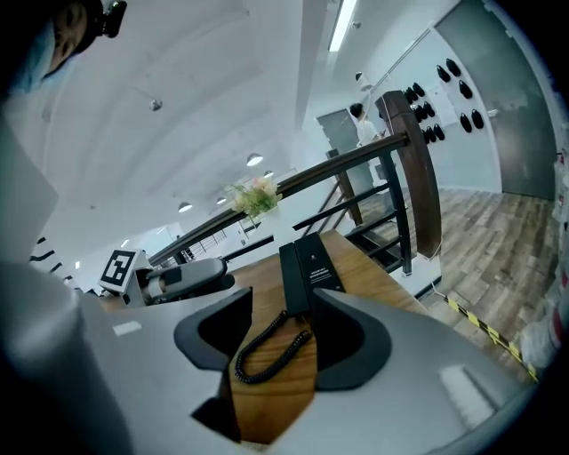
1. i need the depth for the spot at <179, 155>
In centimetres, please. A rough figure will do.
332 cm.
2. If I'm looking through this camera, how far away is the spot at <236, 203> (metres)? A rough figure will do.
0.44 m.
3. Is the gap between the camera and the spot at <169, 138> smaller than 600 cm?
Yes.
